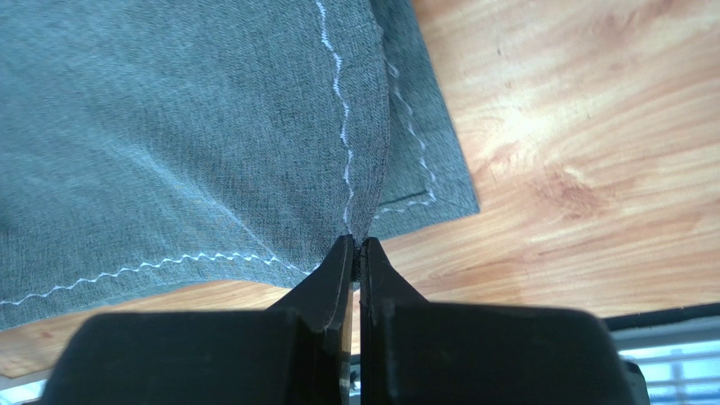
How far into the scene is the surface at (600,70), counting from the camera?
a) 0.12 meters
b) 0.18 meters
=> b) 0.18 meters
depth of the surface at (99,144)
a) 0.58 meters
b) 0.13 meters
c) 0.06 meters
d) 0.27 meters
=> d) 0.27 meters
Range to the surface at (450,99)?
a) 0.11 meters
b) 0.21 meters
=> b) 0.21 meters
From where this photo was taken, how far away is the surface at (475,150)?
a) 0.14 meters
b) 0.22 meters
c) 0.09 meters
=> b) 0.22 meters
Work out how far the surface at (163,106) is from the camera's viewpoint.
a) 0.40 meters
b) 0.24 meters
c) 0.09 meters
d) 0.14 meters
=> b) 0.24 meters
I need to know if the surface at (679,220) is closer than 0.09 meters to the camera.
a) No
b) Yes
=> a) No
